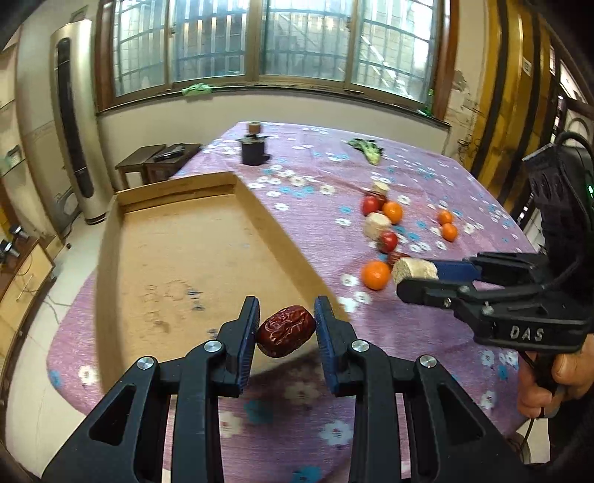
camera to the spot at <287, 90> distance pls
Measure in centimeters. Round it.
119
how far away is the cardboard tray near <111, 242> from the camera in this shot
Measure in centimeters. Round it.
22
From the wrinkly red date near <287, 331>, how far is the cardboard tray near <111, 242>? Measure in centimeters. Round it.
25
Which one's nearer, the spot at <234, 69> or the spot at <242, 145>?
spot at <242, 145>
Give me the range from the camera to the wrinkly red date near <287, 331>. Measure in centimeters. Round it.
10
